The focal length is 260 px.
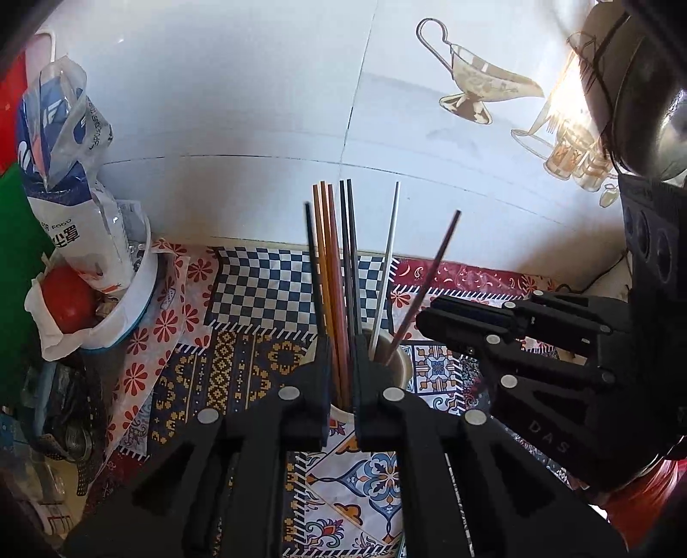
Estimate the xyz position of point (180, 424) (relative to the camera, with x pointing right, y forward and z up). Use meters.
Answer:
(-0.189, 0.226, -0.171)

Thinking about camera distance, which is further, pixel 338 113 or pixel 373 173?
pixel 373 173

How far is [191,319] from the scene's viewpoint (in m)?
0.300

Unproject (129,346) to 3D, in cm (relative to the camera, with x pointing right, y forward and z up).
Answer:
(-26.2, 23.5, -8.5)

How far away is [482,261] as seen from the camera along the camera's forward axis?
14.37 inches

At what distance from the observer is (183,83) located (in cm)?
15.1

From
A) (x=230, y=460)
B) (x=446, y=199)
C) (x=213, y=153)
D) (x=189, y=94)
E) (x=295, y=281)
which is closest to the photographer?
(x=230, y=460)

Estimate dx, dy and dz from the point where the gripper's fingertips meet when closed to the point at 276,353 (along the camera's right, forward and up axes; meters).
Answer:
(-0.081, 0.169, -0.057)

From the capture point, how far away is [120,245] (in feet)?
0.589

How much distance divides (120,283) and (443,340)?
285 mm

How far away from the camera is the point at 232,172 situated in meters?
0.242

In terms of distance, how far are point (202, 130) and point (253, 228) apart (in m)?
0.143

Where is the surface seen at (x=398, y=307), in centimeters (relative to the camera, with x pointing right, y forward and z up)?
(7.4, 35.7, -4.3)

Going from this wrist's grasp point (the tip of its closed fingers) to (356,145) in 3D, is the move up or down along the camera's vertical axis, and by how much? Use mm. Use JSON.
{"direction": "up", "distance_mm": 156}

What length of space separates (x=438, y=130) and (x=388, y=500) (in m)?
0.393

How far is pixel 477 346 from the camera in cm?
11.4

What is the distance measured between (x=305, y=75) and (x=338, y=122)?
5.4 cm

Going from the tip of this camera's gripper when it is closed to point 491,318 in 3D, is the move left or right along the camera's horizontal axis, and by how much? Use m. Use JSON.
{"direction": "right", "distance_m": 0.080}

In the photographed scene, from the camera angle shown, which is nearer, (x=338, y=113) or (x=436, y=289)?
(x=338, y=113)

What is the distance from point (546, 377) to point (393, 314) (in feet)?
0.899

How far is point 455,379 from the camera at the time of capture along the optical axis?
31.6 centimetres

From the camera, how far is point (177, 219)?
11.34 inches

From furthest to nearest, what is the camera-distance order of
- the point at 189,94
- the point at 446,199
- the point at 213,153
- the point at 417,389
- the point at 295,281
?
the point at 295,281 > the point at 417,389 > the point at 446,199 > the point at 213,153 > the point at 189,94

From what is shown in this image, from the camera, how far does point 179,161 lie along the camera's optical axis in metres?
0.220

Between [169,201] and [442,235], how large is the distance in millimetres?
349

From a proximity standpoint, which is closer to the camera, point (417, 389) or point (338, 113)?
point (338, 113)

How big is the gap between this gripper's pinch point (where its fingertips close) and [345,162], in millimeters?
180
